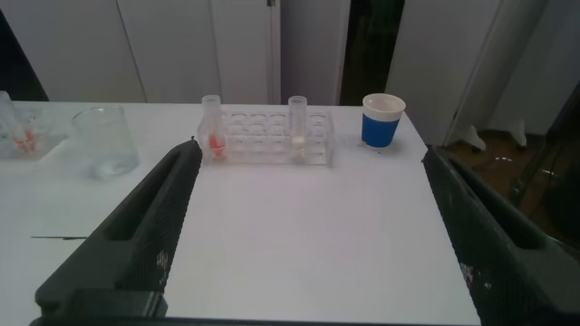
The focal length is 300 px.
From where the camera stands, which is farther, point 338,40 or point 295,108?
point 338,40

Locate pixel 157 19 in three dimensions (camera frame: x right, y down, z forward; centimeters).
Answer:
(-56.6, -63.9, 126.9)

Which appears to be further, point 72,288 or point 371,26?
point 371,26

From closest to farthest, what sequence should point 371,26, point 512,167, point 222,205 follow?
point 222,205
point 512,167
point 371,26

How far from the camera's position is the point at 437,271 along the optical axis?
1.220 feet

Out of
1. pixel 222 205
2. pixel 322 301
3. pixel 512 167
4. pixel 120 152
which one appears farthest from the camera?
pixel 512 167

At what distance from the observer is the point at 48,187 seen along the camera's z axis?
0.490 metres

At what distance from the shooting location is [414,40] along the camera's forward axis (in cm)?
142.5

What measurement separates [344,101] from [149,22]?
4.790 feet

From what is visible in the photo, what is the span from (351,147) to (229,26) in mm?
889

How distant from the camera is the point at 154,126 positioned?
640 mm

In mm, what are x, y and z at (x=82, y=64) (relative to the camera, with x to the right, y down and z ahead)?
(-925, -460, 1317)

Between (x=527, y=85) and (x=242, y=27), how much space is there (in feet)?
5.425

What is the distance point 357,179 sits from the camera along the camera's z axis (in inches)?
19.99

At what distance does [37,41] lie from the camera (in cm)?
120.4

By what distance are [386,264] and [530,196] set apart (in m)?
1.485

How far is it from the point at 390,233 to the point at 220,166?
0.308 meters

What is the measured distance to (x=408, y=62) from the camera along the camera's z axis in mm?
1500

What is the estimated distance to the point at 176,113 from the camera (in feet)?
2.233

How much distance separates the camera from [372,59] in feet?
9.148

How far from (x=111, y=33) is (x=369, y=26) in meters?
2.200

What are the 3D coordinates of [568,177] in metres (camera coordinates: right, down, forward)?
(1.200, 0.046, 1.241)

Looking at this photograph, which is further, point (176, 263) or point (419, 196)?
point (419, 196)
